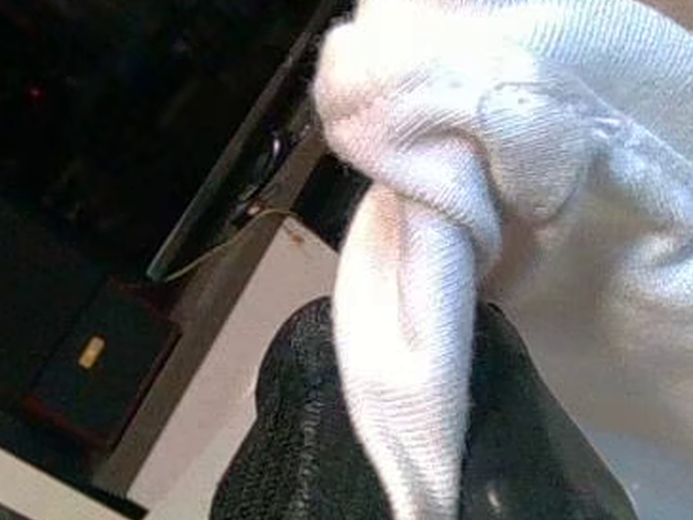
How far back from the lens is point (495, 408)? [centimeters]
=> 6.7
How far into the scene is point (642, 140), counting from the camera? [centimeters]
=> 7.0
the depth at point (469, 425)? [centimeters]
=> 6.5
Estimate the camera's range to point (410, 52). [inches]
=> 2.7
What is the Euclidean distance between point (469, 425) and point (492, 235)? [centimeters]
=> 1.7
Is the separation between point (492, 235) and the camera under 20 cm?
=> yes
